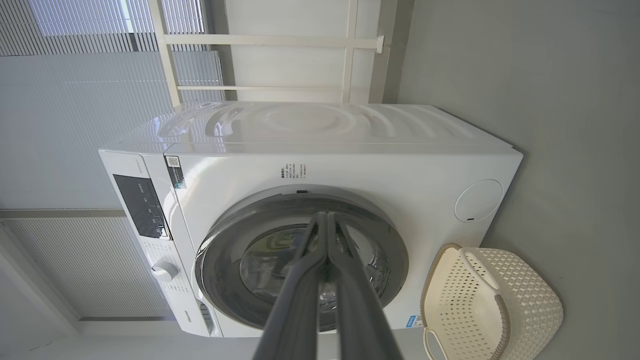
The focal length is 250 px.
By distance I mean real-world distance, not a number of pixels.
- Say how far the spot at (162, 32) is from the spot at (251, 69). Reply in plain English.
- The vector from the spot at (162, 32) to the spot at (251, 69) has a length of 35.7 centimetres.
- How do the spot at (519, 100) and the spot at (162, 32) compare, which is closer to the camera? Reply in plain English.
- Comparing the spot at (519, 100) and the spot at (162, 32), the smaller distance from the camera belongs to the spot at (519, 100).
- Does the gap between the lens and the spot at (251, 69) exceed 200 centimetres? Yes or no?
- no
